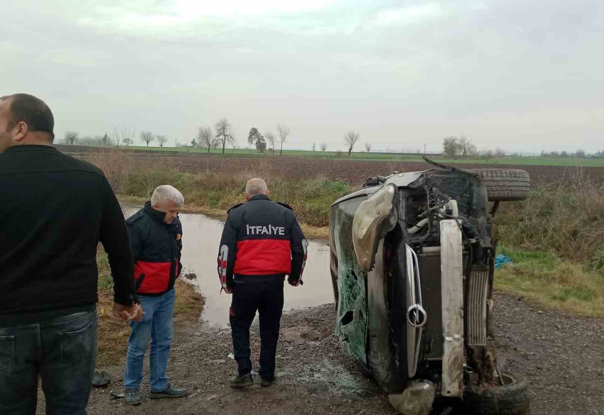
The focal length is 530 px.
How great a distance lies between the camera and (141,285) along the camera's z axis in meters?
4.24

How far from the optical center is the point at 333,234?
5.29m

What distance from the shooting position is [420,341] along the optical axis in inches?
136

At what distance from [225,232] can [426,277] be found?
6.04 ft

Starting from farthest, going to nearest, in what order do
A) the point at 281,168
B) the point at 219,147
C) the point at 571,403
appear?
the point at 219,147 → the point at 281,168 → the point at 571,403

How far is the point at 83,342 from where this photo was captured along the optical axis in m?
2.60

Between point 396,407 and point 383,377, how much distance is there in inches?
9.9

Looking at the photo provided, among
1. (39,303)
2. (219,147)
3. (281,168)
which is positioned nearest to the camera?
(39,303)

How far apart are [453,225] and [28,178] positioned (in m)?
2.44

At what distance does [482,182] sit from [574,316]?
4.12 meters

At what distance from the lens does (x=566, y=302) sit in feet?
24.8

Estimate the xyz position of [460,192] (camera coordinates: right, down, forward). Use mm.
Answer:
(1173, -111, 3860)

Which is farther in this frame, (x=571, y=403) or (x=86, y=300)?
(x=571, y=403)

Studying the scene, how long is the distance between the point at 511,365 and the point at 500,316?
180cm

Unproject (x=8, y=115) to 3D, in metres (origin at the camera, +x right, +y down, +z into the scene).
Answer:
(-1.41, -0.44, 2.55)

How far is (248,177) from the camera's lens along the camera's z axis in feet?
73.3

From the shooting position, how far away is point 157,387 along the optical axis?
4581mm

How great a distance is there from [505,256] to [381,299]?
24.8 ft

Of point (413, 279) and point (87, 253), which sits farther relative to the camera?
point (413, 279)

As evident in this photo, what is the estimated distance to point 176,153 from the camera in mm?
63001

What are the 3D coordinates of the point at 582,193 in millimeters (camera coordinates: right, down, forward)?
(6147, -307, 11375)

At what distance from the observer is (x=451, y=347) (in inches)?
132

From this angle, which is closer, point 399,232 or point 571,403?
point 399,232
